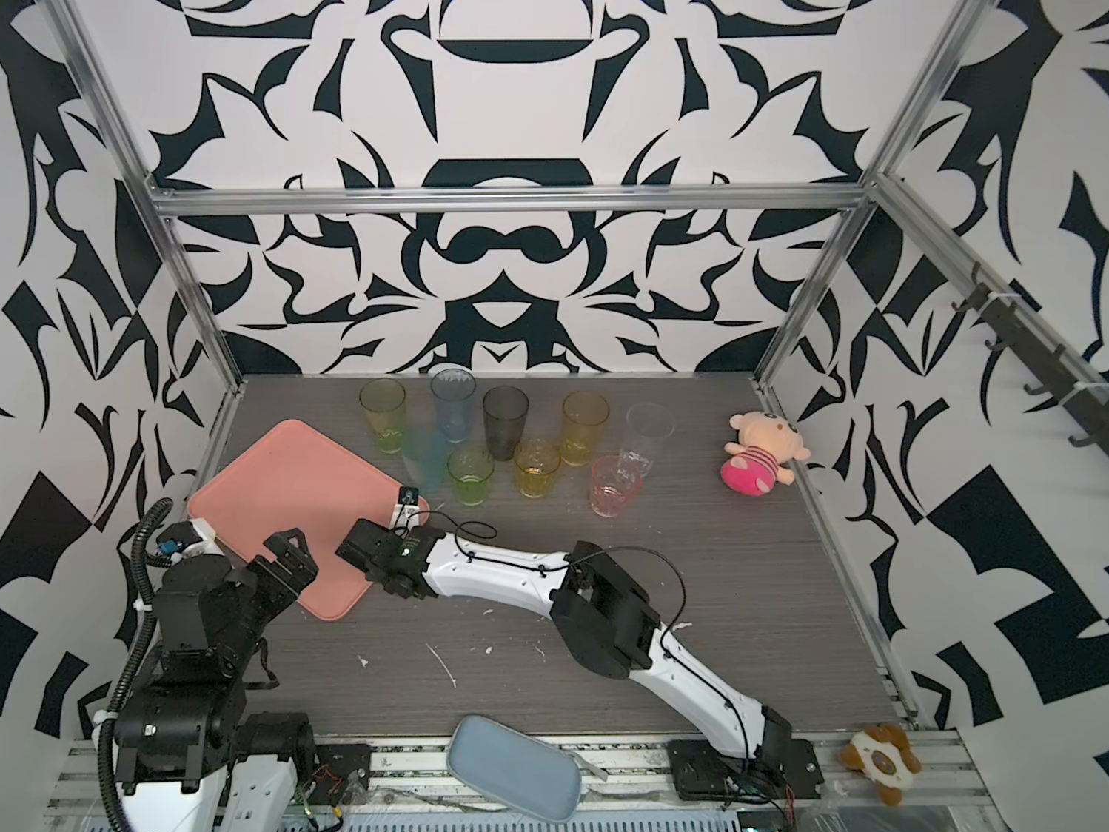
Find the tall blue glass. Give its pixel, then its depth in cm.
(453, 388), 106.6 cm
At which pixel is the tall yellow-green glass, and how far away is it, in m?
(382, 399), 1.015 m
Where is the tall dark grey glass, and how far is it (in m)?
(506, 408), 1.022 m
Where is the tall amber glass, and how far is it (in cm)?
(585, 411), 100.5 cm
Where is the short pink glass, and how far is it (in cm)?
(616, 478), 103.1 cm
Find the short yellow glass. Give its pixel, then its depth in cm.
(534, 460), 104.9 cm
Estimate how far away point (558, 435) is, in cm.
103.7
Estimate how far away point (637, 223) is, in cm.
101.9
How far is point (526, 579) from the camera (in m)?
0.608
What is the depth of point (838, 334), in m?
1.052
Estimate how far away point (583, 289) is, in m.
1.123
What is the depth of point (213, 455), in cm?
116.4
